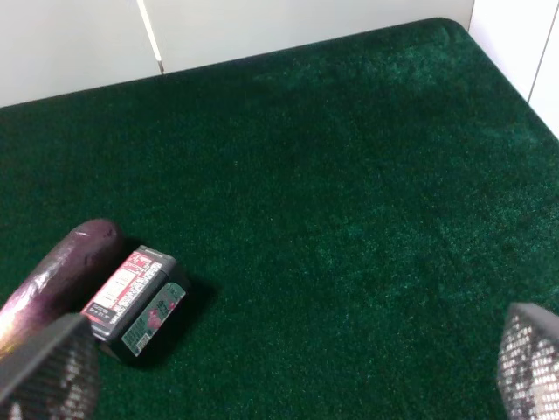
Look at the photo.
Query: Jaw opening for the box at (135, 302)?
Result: 0.056 metres
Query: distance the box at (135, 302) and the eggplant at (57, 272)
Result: 0.079 metres
